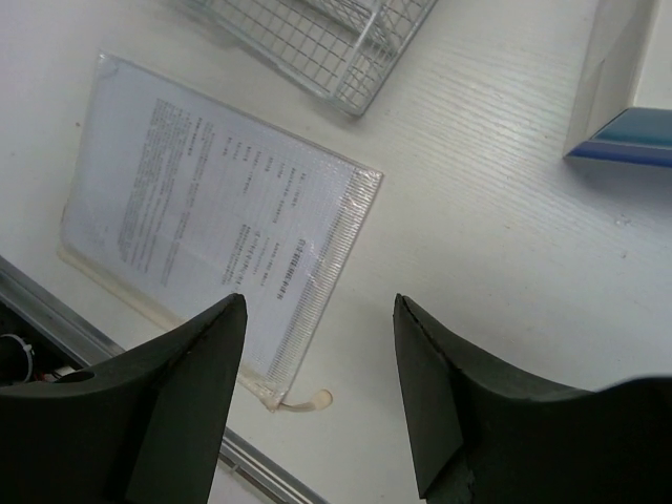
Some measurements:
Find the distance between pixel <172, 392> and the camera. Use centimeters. about 8.4 centimeters
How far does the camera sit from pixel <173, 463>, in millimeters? about 85 millimeters
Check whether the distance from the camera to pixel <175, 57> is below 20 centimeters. no
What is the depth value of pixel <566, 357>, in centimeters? about 29.7 centimeters
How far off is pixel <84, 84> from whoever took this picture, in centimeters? about 44.3 centimeters
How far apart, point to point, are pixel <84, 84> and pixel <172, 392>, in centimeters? about 48.4 centimeters
